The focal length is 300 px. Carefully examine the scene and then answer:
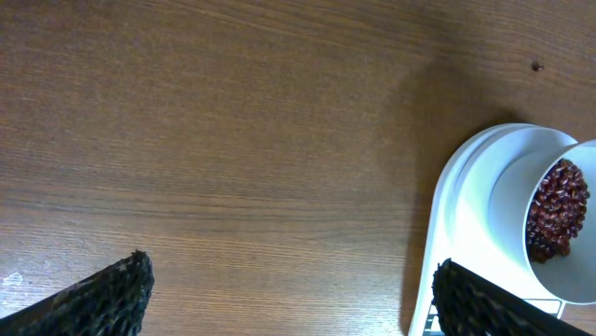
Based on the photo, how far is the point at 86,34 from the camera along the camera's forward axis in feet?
0.737

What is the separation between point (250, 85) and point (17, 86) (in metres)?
0.171

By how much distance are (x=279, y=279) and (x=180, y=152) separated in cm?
13.9

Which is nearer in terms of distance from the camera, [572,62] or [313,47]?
[313,47]

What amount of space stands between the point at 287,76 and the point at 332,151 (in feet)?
0.245

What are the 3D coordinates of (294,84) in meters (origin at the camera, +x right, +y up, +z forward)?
(-0.003, 0.071, 0.254)

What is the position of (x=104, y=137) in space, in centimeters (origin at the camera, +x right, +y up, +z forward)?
(-15.1, 2.4, 23.4)

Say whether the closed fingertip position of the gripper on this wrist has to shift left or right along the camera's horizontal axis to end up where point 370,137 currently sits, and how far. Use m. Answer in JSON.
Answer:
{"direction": "right", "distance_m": 0.064}

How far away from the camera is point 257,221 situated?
0.853 feet

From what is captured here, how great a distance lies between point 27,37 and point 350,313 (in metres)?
0.344

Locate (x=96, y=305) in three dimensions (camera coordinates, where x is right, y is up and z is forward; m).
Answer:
(-0.047, -0.032, 0.070)

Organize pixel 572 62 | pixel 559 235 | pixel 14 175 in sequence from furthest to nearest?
pixel 572 62 > pixel 559 235 > pixel 14 175

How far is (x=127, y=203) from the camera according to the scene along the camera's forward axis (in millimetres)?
241

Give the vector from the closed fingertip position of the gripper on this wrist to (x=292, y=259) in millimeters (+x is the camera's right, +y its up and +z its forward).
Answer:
(-4, -46, 173)

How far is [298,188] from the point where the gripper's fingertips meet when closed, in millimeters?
169

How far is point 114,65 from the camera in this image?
23.0 centimetres

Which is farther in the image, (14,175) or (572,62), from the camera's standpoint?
(572,62)

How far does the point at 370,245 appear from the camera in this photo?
0.279 m

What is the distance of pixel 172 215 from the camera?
0.814 ft

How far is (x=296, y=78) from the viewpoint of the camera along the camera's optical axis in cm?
25.4

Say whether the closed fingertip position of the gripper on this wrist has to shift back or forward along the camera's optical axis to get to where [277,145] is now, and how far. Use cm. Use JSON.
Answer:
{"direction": "forward", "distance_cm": 16.1}

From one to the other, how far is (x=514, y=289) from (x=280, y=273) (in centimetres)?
21.7

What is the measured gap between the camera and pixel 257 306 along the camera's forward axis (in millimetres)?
268

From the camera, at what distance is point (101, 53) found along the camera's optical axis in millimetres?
228

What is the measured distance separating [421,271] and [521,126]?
158 mm

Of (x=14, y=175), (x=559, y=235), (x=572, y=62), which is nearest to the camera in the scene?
(x=14, y=175)
